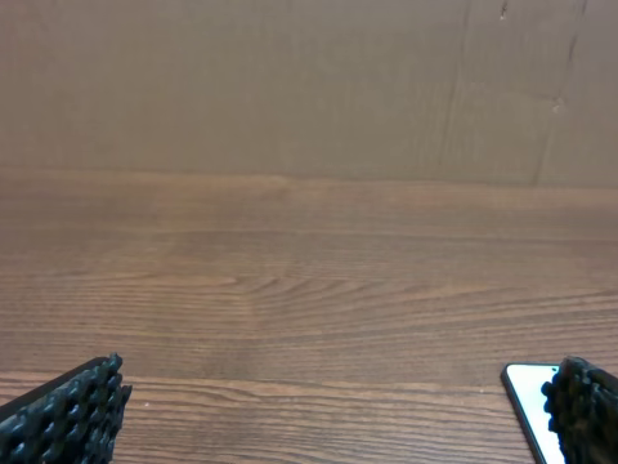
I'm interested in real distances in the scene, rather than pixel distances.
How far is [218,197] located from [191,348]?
27.0 centimetres

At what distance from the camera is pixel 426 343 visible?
33.4cm

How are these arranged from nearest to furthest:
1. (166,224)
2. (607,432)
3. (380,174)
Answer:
(607,432)
(166,224)
(380,174)

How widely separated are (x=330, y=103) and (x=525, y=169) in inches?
12.03

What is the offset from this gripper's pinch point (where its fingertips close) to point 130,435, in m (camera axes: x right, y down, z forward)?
(-0.114, 0.094, 0.170)

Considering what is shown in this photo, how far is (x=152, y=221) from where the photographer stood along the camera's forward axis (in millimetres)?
505

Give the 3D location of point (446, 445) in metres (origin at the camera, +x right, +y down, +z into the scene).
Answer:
(0.086, 0.134, 0.259)

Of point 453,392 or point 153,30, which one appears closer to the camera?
point 453,392

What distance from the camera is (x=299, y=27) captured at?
0.534 m

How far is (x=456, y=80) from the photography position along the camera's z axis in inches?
21.82

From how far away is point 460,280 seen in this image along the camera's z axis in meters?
0.407

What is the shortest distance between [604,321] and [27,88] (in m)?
0.745

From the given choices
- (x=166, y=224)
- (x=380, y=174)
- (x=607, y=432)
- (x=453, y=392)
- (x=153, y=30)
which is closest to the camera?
(x=607, y=432)

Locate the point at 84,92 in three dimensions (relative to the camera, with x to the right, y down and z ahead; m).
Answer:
(-0.311, -0.193, 0.587)

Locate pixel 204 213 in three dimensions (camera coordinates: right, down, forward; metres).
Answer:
(-0.129, -0.023, 0.523)

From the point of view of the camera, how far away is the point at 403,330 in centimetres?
34.6

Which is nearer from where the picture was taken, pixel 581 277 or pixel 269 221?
pixel 581 277

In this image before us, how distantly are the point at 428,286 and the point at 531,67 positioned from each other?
35.5 cm

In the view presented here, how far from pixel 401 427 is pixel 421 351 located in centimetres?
7.2

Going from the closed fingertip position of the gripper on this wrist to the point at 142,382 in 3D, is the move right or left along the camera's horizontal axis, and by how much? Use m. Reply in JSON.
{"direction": "left", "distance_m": 0.121}

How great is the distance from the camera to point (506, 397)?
28.9 cm

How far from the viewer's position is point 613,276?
41.3cm

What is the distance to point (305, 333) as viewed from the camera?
34.4 centimetres

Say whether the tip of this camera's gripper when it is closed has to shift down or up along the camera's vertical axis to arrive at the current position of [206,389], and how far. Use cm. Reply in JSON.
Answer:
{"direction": "down", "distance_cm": 7.7}

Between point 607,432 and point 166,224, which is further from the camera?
point 166,224

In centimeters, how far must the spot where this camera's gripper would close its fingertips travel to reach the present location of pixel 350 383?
22.0

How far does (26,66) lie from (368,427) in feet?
2.061
